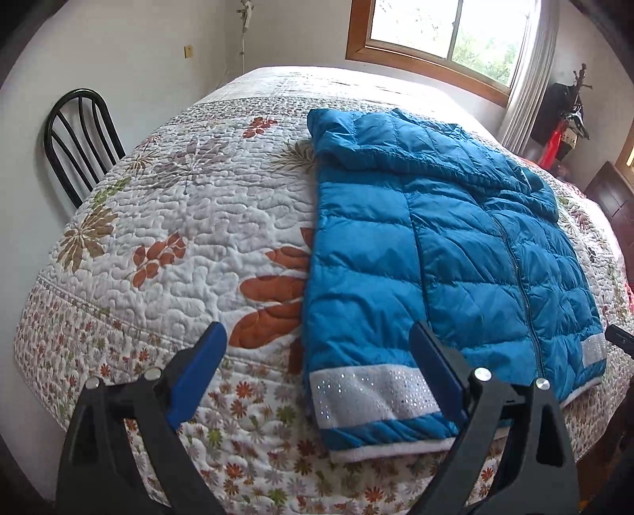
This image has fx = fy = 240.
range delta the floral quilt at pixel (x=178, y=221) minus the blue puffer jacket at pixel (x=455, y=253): 0.049m.
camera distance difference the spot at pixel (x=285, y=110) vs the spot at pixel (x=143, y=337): 0.300m.
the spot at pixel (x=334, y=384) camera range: 0.134m.
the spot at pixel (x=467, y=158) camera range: 0.312m.
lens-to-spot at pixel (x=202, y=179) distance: 0.312m.
